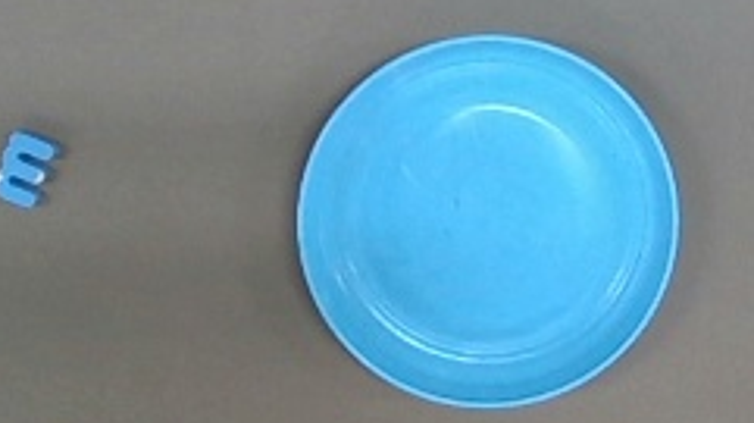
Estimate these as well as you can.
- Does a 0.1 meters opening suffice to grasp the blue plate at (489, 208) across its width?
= no
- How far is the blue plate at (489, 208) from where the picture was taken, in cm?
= 64.7
